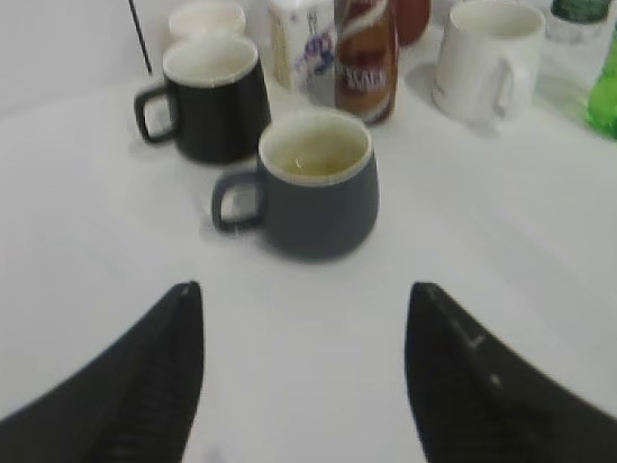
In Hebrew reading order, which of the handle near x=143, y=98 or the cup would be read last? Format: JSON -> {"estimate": "the handle"}
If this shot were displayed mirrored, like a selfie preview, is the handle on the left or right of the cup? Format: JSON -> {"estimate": "right"}
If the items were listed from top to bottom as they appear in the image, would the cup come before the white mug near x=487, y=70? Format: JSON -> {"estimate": "no"}
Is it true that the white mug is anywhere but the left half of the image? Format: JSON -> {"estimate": "yes"}
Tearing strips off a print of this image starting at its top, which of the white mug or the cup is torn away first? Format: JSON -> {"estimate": "the white mug"}
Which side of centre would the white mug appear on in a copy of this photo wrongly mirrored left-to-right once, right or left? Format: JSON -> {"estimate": "left"}
